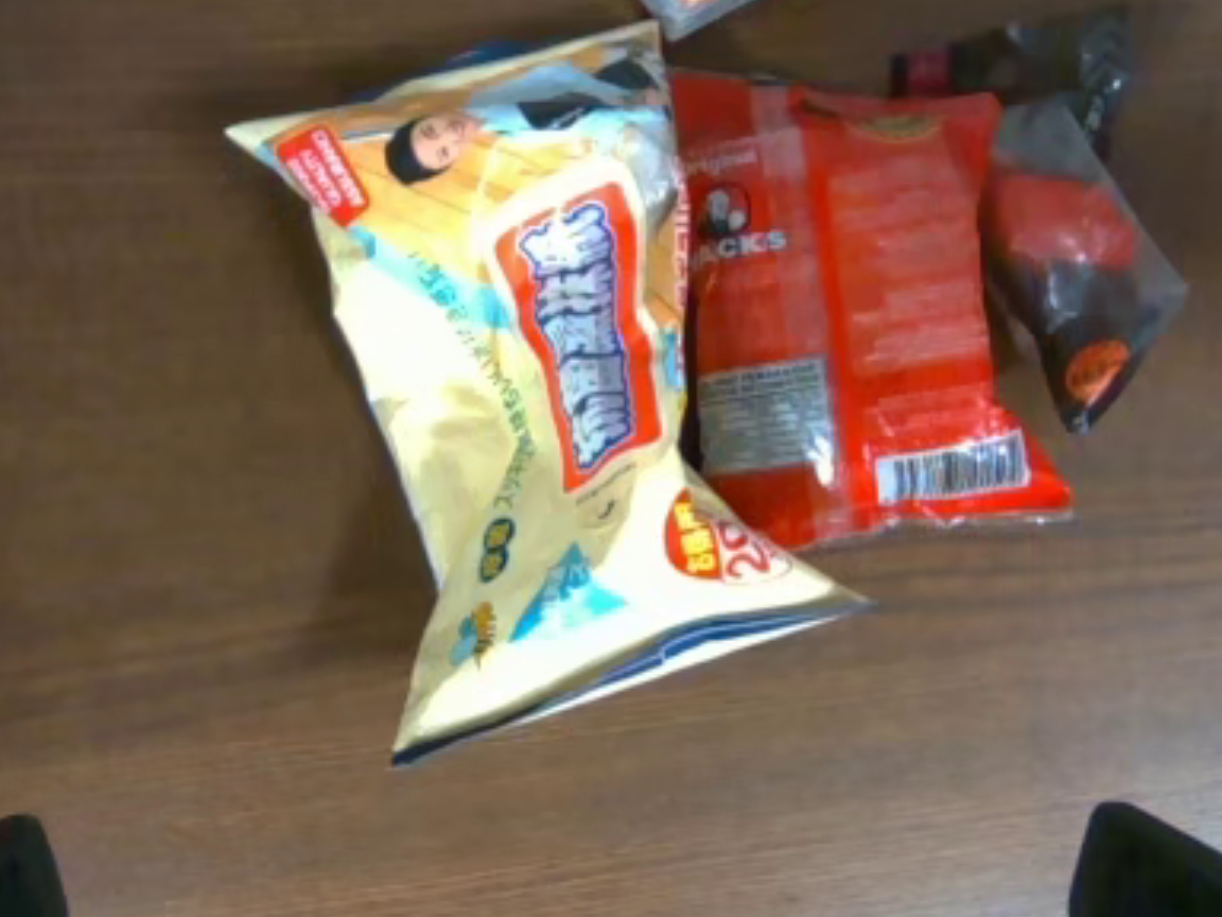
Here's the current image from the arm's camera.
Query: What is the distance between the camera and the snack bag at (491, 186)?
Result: 285 millimeters.
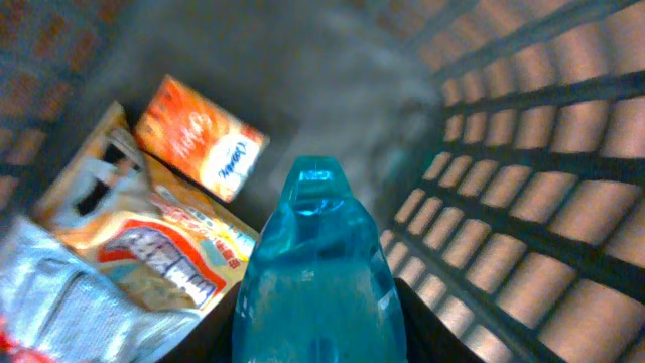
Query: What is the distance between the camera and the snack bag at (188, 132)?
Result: 212 millimeters.
